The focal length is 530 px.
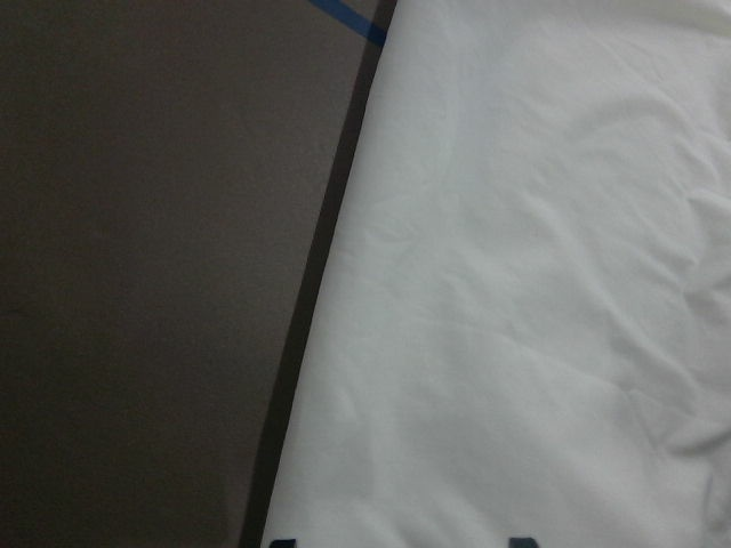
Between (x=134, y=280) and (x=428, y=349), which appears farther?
(x=428, y=349)

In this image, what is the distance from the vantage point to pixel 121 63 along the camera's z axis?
18.0 centimetres

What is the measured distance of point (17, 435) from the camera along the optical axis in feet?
0.471

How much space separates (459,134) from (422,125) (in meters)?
0.022

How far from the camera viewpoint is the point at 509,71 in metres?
0.279

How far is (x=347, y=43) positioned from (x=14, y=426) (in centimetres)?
18.7

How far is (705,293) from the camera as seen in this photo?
12.46 inches

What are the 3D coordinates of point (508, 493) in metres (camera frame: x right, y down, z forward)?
(0.058, 0.088, 0.216)

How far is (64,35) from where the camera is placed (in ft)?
0.565

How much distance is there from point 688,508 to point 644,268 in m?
0.127

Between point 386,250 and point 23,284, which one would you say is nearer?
point 23,284

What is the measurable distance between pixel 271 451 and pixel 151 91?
12.9 centimetres

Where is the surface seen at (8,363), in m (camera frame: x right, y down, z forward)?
(-0.099, 0.024, 0.146)

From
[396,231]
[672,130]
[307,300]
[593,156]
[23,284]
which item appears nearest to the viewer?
[23,284]

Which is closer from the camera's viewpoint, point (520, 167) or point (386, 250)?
point (386, 250)

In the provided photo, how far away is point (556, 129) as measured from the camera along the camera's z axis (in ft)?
0.948

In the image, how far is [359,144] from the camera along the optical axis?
0.715ft

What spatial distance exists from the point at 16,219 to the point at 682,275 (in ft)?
1.083

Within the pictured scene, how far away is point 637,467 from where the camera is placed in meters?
0.258

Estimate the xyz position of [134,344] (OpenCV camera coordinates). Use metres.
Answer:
(-0.071, 0.021, 0.163)

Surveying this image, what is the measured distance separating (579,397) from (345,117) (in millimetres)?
165

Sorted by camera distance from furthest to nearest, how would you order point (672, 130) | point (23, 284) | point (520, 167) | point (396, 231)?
point (672, 130) > point (520, 167) > point (396, 231) > point (23, 284)

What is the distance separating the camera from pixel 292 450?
0.178m
